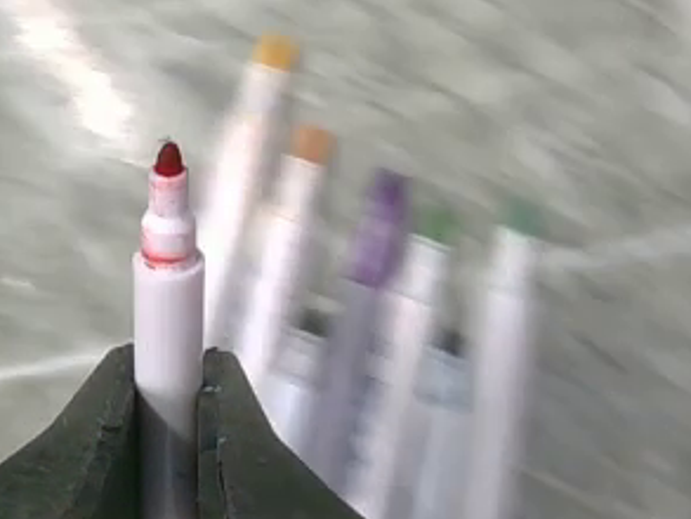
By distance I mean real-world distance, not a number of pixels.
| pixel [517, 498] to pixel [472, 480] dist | 0.016 meters |
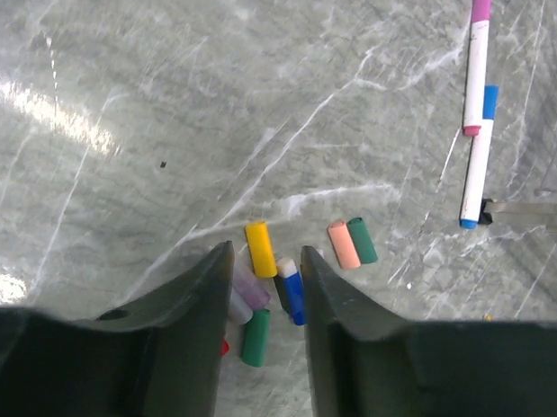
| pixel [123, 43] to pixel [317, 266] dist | 0.137 meters |
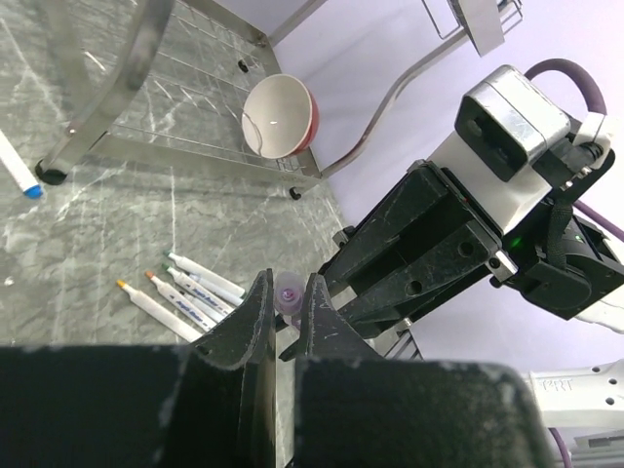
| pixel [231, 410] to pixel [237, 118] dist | 0.611 meters |
